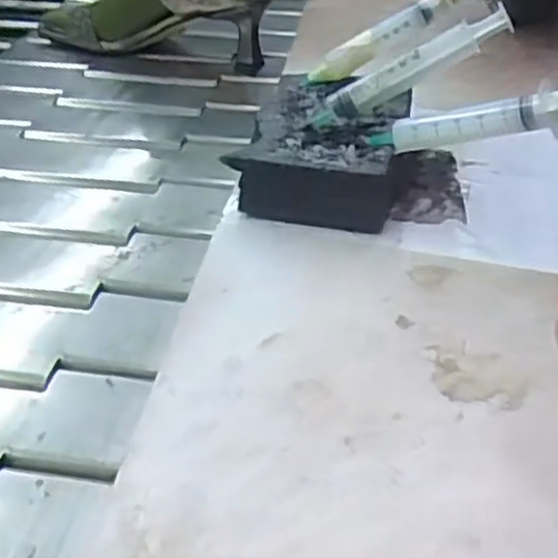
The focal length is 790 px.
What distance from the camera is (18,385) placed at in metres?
0.389

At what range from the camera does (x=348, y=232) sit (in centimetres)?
39.7

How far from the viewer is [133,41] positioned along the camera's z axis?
2.464 feet

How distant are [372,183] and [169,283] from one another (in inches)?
5.46

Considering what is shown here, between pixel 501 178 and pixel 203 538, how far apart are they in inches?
11.17

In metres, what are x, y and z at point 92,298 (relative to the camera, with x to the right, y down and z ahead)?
(-0.104, 0.011, 0.443)

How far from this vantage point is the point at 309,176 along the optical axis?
38.7 cm

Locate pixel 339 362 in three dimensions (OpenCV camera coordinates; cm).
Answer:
(2.4, 3.4, 32.1)

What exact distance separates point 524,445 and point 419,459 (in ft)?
0.128

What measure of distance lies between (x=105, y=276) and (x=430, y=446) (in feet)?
0.781

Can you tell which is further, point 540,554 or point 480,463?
point 480,463

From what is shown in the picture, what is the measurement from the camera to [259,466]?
0.277 metres

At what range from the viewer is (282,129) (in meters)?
0.418

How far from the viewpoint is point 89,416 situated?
0.368 meters

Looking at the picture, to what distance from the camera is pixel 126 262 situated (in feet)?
1.536

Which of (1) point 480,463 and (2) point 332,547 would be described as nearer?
(2) point 332,547

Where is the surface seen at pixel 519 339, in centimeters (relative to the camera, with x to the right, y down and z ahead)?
(10.1, 2.5, 33.4)

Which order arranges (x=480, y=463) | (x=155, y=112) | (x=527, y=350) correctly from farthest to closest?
(x=155, y=112), (x=527, y=350), (x=480, y=463)

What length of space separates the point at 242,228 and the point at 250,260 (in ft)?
0.101

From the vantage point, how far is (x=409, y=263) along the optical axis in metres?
0.376

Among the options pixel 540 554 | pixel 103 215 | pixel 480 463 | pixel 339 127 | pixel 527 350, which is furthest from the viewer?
pixel 103 215

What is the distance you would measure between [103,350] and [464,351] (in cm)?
18.3

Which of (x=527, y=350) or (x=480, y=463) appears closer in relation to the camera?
(x=480, y=463)
